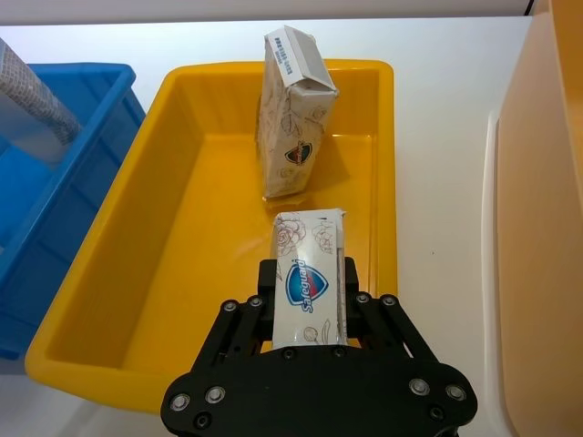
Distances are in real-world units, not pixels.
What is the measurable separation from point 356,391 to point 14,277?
0.22 metres

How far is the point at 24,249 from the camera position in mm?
218

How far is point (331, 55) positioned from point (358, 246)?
23.7cm

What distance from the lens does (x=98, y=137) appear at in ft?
0.89

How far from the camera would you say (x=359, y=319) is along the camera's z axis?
149 millimetres

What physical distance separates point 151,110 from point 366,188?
0.587 ft

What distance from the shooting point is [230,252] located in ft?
0.90

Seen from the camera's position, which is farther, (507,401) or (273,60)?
(273,60)

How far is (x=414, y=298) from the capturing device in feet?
0.81

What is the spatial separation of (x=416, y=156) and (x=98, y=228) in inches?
9.87

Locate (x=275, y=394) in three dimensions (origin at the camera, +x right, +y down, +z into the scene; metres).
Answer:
(-0.005, 0.051, 0.104)

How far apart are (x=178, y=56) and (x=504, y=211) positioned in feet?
1.25

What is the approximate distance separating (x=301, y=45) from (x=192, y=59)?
0.24 metres

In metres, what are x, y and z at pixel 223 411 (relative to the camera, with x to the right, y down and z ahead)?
(-0.019, 0.054, 0.099)

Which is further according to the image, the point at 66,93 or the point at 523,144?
the point at 66,93

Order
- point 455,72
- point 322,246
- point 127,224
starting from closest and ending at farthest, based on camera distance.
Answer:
1. point 322,246
2. point 127,224
3. point 455,72

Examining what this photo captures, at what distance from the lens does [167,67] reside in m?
0.41

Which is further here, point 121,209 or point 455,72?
point 455,72

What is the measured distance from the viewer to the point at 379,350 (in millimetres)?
136

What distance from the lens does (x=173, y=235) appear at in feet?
0.94

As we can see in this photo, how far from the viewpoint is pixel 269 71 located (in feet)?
0.80

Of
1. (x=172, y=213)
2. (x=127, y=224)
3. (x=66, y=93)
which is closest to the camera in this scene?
(x=127, y=224)

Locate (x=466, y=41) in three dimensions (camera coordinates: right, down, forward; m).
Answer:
(0.187, -0.191, 0.382)
